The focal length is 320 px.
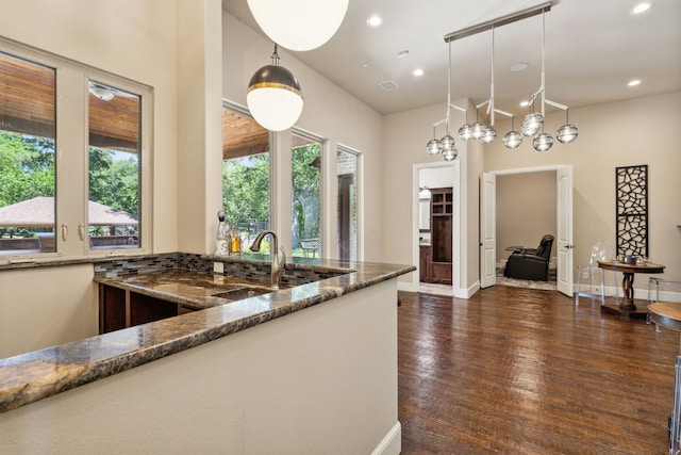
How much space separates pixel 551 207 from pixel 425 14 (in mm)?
6591

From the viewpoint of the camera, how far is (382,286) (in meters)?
1.76

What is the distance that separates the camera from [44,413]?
599 millimetres

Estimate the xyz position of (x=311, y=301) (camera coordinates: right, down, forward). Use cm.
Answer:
(-11, 27, 120)

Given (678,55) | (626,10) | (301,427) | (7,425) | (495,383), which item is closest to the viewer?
(7,425)

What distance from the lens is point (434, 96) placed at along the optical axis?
5.38 m

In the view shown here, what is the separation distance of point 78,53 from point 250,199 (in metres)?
1.81

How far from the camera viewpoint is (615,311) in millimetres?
4391

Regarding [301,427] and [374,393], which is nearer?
[301,427]

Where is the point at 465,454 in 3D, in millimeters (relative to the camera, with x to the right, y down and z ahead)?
(709, 1285, 1834)

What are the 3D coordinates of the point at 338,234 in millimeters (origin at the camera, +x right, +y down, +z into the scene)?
(-25, 119, 5160)

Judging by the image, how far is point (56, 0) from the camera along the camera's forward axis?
2199 millimetres

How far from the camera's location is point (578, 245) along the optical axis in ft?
19.9

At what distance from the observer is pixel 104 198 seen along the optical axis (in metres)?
2.56

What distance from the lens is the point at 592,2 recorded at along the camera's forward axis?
305 cm

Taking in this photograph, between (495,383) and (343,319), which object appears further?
(495,383)

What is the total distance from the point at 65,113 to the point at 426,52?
3.71 meters

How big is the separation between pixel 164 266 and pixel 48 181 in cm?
100

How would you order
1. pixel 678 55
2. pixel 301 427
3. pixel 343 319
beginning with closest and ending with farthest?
pixel 301 427
pixel 343 319
pixel 678 55

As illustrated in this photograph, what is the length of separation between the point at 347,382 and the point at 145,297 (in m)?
1.61

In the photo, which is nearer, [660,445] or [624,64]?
[660,445]

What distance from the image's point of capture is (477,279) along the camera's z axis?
6.14 meters

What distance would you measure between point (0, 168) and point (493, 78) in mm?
4998
